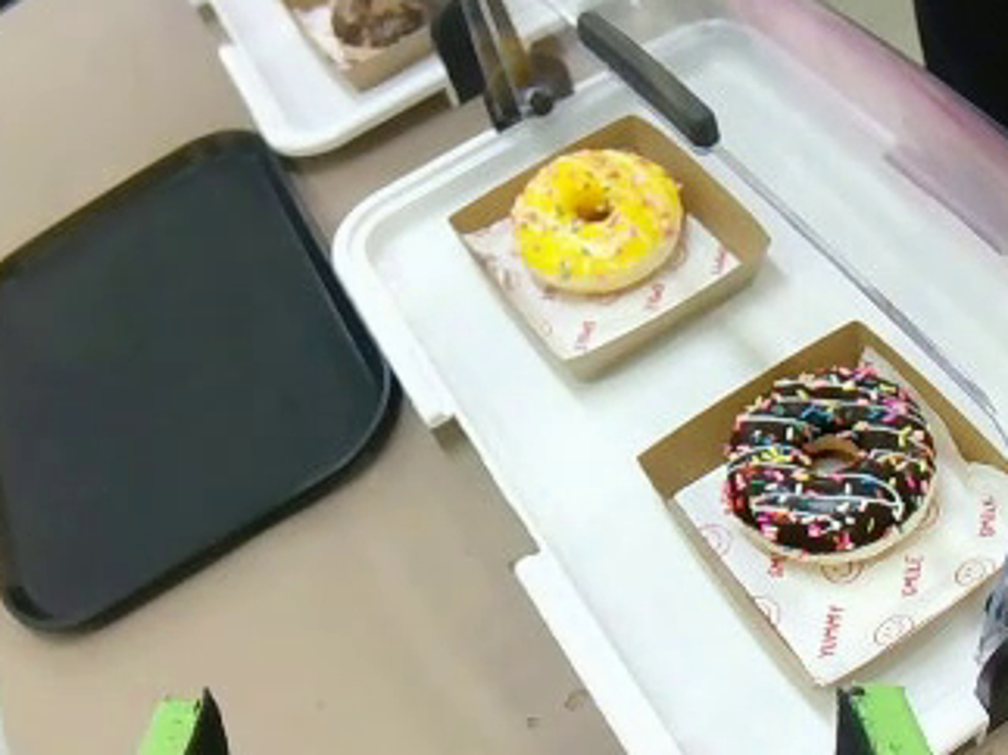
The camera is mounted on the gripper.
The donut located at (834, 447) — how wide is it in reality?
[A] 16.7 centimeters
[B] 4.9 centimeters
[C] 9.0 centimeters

C

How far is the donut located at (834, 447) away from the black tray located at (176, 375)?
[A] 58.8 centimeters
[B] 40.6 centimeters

B

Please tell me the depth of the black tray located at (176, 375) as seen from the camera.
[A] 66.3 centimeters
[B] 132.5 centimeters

A

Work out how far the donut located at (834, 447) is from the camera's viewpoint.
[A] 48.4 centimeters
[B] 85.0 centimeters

A

